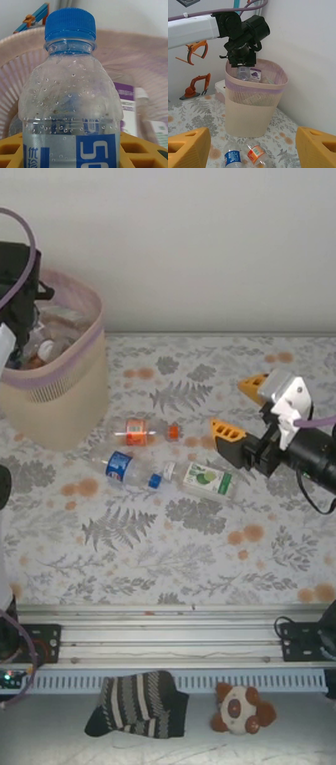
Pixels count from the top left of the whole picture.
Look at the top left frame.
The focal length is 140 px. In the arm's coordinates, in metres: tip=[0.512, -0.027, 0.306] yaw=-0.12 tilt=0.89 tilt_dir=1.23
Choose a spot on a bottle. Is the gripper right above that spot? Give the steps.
Bottle: at (70, 105)
Where the gripper would land: (69, 135)
Error right in the image ≈ -0.010 m
Error up in the image ≈ 0.009 m
Image right, in the arm's axes = (cos(yaw), sin(yaw)) = (cos(-0.12), sin(-0.12)) = (0.993, -0.120)
Image up, in the arm's axes = (-sin(yaw), cos(yaw)) = (0.120, 0.993)
Move = error right · image right + error up · image up = -0.010 · (0.993, -0.120) + 0.009 · (0.120, 0.993) = (-0.009, 0.010) m
Target = tip + move = (0.512, -0.027) + (-0.009, 0.010) = (0.503, -0.017) m
Length of the move = √((-0.009)² + 0.010²) = 0.013 m
Lined up (within 0.02 m)? 0.013 < 0.02, so yes
